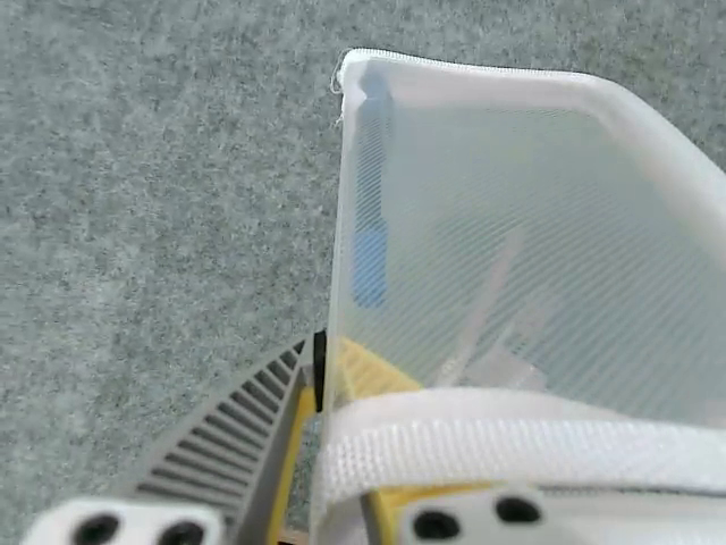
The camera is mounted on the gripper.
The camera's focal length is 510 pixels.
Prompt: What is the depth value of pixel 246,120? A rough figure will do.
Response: about 0.23 meters

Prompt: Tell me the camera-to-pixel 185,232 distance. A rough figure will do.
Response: about 0.23 meters

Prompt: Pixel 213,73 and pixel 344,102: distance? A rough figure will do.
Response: about 0.06 meters

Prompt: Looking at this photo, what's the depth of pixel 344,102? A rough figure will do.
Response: about 0.22 meters

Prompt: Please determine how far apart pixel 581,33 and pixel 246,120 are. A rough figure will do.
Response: about 0.16 meters

